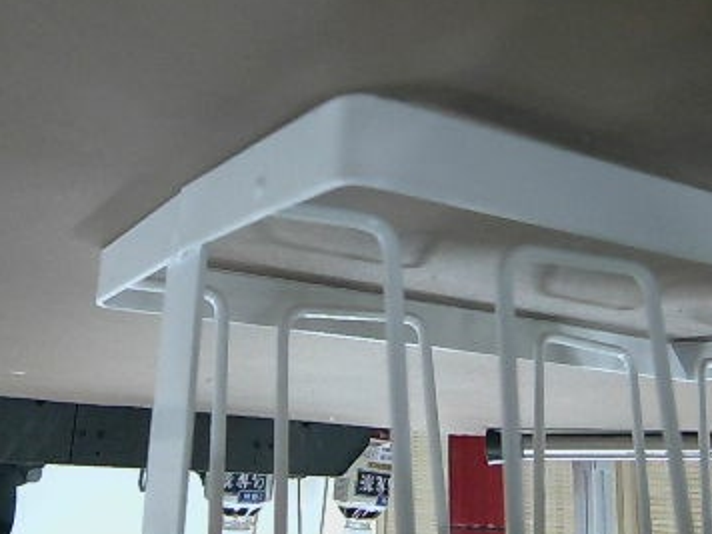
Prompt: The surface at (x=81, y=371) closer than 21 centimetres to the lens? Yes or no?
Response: no

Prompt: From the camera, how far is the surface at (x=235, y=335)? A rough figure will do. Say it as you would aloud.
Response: thirty-seven centimetres

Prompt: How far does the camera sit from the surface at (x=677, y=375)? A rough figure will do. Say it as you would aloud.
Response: thirty-five centimetres

